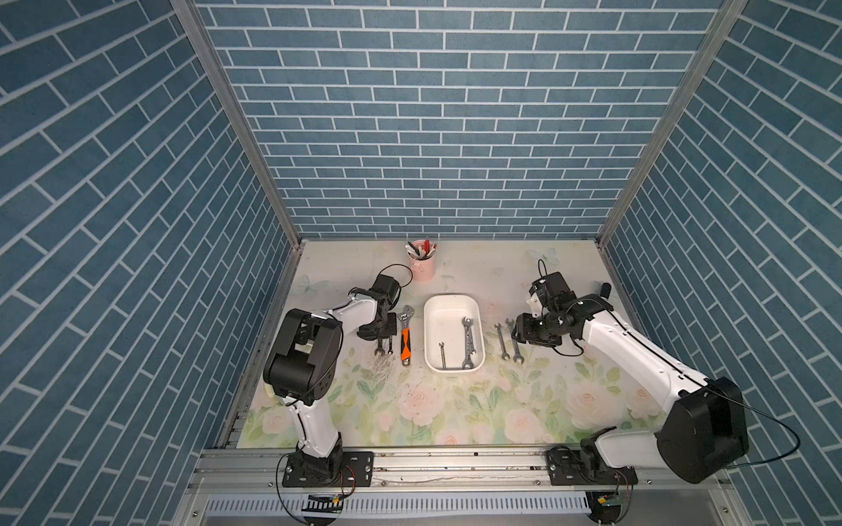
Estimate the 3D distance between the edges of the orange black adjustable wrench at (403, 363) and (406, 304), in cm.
18.6
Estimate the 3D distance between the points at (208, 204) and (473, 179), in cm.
74.6
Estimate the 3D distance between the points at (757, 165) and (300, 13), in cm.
103.5
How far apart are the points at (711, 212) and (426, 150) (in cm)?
76.1
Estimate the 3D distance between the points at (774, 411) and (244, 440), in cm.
116.5
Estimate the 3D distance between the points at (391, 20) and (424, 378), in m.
0.887
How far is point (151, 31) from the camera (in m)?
0.630
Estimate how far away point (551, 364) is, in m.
0.922
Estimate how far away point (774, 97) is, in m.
0.637
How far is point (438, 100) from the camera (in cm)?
87.3
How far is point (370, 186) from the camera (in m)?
1.089
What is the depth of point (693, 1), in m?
0.721
